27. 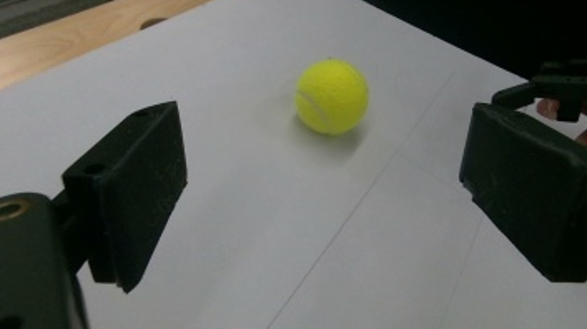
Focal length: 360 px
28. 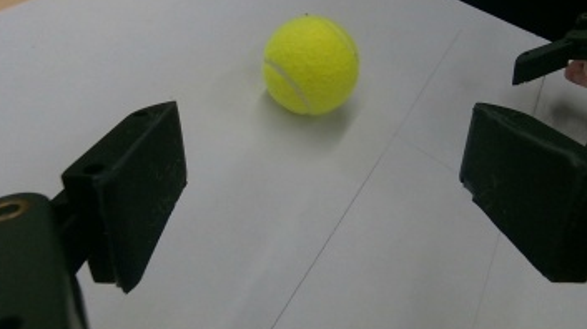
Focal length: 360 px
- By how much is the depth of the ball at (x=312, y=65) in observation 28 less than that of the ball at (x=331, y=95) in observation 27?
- 3.0 inches
